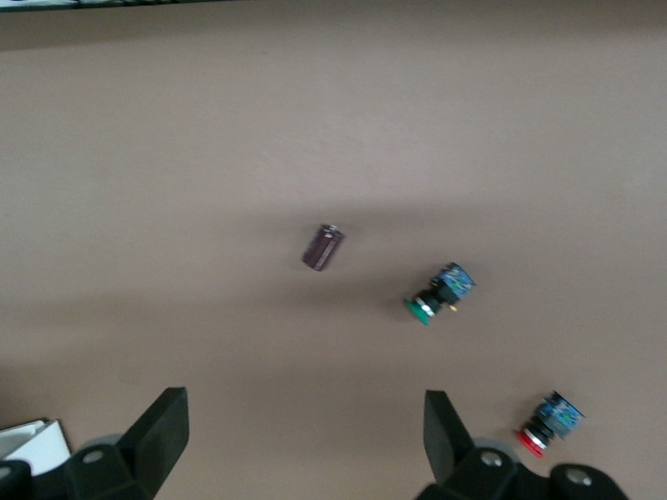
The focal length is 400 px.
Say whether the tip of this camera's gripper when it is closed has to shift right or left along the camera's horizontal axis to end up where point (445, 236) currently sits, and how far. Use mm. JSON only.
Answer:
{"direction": "right", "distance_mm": 143}

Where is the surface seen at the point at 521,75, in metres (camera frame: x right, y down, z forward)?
(0.211, -0.200, 0.454)

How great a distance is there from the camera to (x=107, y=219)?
1.660ft

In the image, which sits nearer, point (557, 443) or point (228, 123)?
point (228, 123)

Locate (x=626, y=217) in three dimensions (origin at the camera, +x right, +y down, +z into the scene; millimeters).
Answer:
(345, -41, 474)

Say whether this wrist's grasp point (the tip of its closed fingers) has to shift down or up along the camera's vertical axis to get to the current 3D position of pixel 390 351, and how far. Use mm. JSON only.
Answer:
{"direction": "down", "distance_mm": 68}

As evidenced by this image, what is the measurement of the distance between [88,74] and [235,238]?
0.856ft

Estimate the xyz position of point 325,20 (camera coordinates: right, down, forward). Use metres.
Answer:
(-0.012, -0.263, 0.455)

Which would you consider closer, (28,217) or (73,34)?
(73,34)

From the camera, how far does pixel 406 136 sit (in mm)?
472

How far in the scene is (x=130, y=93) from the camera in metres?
0.48

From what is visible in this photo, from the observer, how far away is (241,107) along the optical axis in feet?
1.56

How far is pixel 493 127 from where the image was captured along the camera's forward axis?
465 mm

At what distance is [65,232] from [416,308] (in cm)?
45.3

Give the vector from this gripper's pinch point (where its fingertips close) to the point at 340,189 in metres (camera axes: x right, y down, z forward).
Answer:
(0.016, -0.135, 0.322)

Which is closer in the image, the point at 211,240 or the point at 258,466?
the point at 211,240

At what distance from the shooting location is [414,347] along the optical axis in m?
0.51

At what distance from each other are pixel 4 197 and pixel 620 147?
753 millimetres

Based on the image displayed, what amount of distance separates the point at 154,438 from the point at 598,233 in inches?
20.48

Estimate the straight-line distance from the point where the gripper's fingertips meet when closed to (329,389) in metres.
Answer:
0.39

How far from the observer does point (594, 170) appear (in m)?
0.47

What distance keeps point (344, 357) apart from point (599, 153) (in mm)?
392

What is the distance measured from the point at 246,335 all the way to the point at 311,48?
1.178 ft

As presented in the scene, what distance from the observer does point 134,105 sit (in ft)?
1.58

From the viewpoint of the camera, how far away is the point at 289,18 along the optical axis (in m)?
0.46
